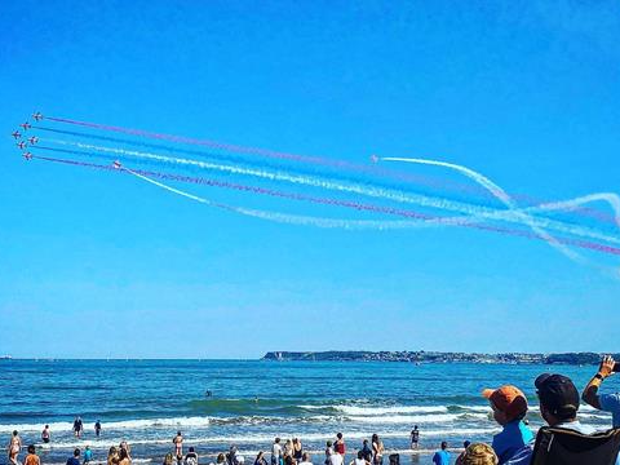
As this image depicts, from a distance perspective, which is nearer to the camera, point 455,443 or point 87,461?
point 87,461

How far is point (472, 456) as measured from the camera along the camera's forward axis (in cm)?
334

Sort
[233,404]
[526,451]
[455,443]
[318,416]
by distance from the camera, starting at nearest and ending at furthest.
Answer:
[526,451] < [455,443] < [318,416] < [233,404]

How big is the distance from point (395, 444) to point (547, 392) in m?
32.6

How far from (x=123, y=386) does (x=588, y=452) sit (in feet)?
269

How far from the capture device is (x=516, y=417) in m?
3.90

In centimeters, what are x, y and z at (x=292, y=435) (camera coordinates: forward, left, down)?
(3836, 101, 1179)

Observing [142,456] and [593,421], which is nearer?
[142,456]

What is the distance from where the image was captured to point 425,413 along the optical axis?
5242 cm

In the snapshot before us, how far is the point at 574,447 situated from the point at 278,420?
4504 cm

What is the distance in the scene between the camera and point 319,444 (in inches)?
1338

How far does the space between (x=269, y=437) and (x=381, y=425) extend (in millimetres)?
10008

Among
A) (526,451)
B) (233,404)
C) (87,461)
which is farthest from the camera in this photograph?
(233,404)

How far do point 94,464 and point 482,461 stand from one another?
2686 cm

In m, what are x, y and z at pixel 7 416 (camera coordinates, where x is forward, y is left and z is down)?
(47.06, 21.62, 13.15)

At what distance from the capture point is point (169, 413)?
49.6 m

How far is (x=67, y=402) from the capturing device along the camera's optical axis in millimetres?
58620

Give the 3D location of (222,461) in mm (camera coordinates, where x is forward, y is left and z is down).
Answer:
(23150, 3051, 8026)

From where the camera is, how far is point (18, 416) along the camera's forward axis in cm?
4735

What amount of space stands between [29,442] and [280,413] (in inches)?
816

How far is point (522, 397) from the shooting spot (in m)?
3.89

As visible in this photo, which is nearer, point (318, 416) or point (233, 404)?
point (318, 416)

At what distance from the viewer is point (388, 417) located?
49.0 meters
